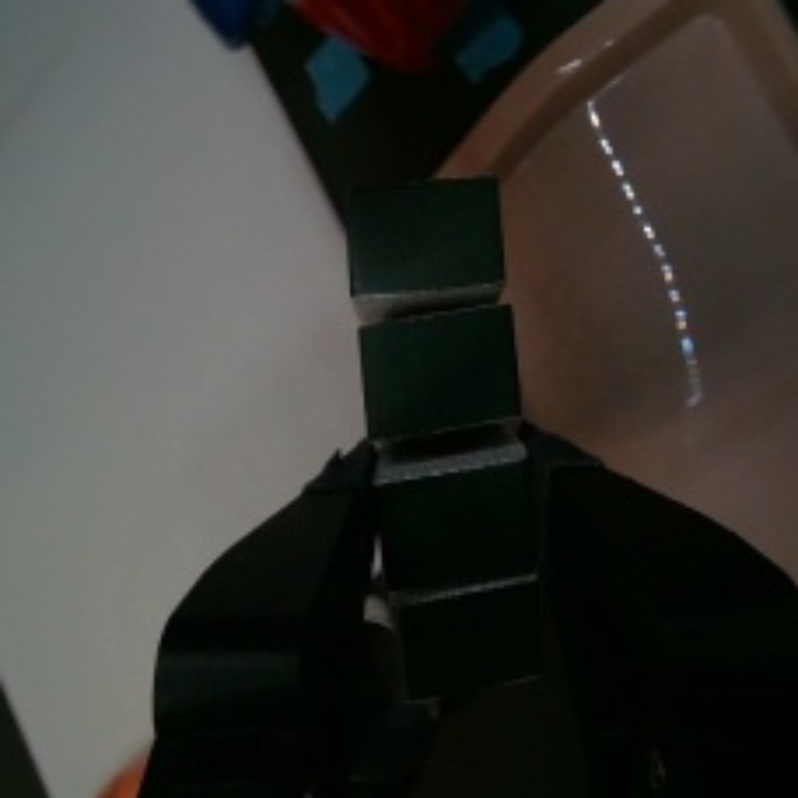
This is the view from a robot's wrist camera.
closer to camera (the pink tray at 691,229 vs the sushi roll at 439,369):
the sushi roll
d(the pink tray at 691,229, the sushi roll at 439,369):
14cm
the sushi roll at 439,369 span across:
3cm
